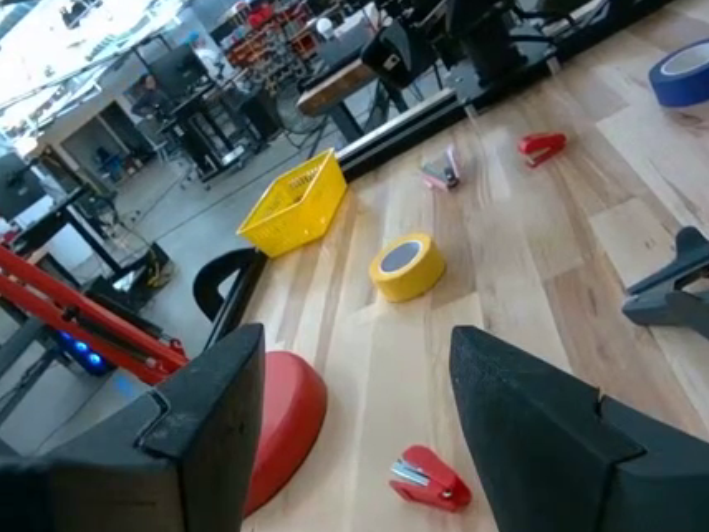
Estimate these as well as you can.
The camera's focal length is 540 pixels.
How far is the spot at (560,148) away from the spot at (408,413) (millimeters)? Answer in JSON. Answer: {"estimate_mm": 295}
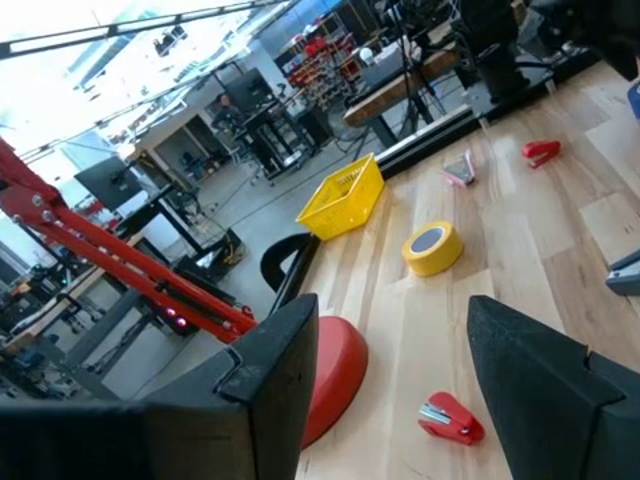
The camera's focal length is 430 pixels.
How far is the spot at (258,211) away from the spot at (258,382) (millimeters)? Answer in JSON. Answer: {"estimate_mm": 5225}
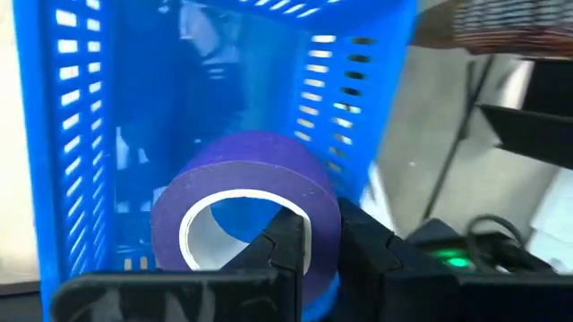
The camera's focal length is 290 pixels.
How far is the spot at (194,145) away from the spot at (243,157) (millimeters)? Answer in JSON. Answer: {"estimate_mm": 77}
